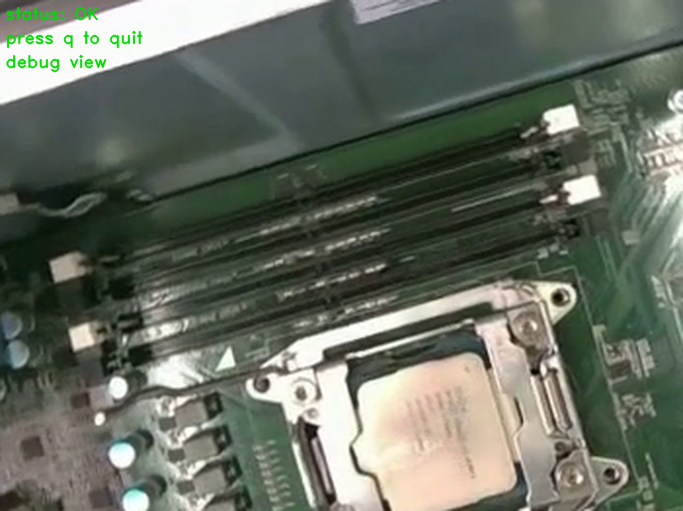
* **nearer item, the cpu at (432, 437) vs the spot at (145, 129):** The spot at (145, 129).
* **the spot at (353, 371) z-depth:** 9 inches.
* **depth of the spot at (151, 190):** 9 inches.
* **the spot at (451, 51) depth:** 7 inches.
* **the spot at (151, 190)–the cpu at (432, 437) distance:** 4 inches.
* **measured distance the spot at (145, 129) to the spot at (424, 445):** 5 inches.
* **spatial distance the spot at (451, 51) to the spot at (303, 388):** 4 inches.
